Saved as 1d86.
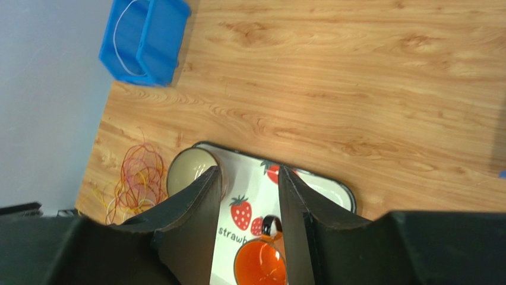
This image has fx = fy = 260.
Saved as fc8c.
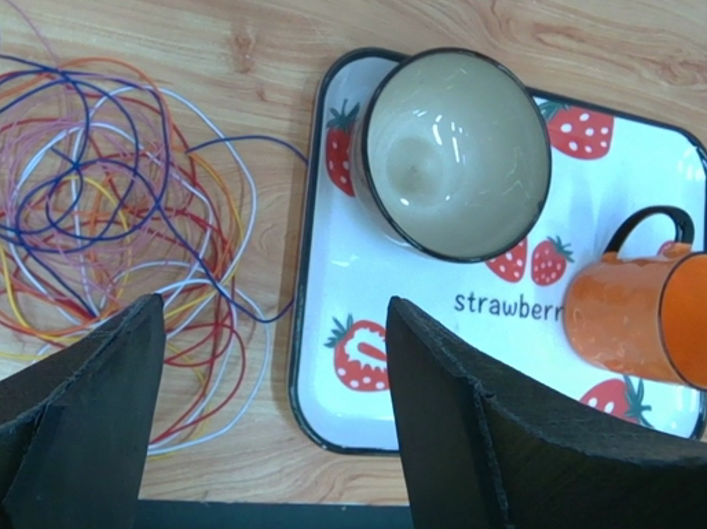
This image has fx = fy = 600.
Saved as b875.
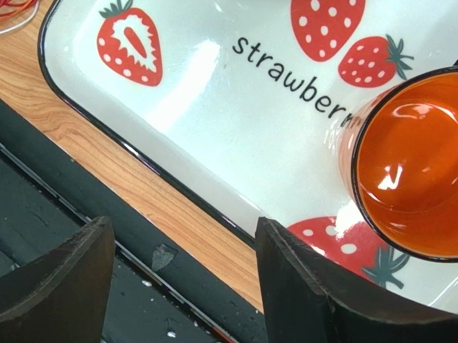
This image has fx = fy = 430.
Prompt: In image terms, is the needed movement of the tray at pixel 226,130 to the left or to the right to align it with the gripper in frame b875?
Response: Left

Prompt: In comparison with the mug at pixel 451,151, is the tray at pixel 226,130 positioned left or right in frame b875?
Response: Left

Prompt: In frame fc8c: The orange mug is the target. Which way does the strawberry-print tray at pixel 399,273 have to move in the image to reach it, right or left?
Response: Right

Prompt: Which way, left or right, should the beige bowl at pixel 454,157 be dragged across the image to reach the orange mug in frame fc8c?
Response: Right

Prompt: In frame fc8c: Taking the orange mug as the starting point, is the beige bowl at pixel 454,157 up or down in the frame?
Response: Up

